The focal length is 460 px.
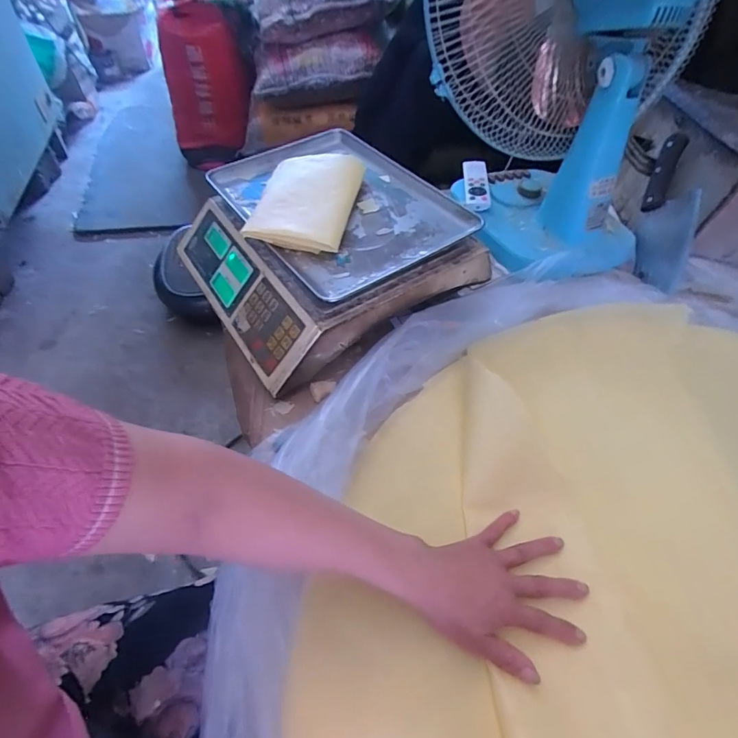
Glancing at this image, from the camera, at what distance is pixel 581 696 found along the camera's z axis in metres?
0.379

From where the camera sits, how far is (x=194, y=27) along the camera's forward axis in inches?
56.48

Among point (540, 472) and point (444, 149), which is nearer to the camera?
point (540, 472)

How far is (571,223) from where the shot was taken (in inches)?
26.64

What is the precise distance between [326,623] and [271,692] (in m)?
0.065

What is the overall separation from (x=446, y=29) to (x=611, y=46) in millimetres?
211

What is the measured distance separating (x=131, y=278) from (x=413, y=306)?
44.55 inches

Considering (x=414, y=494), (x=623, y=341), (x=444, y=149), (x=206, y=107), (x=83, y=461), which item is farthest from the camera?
(x=206, y=107)

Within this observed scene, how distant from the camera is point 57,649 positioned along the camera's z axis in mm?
421

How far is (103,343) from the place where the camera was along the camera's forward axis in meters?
1.207

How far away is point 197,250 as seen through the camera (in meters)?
0.670

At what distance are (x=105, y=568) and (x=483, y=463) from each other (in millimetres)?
786

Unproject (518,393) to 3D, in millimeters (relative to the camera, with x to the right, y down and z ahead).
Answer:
(176, 29, 537)

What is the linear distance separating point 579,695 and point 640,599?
0.109 m

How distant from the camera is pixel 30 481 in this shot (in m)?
0.215

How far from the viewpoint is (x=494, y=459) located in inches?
19.73

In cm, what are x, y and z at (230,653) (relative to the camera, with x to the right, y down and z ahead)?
(-11.6, 23.9, 38.2)

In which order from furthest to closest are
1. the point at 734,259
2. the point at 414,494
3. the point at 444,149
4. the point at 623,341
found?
the point at 444,149 > the point at 734,259 > the point at 623,341 > the point at 414,494

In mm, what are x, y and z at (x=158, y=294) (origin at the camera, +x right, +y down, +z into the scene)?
(-581, -206, 1261)

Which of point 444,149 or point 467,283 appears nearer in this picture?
point 467,283

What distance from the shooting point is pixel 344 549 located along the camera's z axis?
0.361 m

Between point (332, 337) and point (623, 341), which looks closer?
point (332, 337)

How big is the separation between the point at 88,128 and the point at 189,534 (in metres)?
2.275
